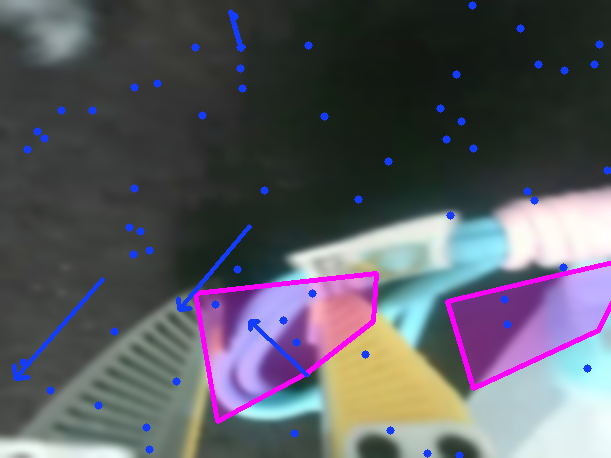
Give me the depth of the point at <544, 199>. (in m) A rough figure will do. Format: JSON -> {"answer_m": 0.13}
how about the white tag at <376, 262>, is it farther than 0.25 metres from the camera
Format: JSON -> {"answer": false}
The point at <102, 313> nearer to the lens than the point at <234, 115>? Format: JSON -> {"answer": false}
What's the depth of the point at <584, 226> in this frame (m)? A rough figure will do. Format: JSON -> {"answer_m": 0.13}
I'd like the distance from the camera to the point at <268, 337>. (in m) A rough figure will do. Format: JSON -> {"answer_m": 0.13}
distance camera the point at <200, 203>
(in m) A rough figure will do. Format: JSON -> {"answer_m": 0.13}
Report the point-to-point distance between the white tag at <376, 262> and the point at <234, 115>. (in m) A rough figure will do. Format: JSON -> {"answer_m": 0.05}
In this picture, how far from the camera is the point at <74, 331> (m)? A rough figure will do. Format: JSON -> {"answer_m": 0.15}
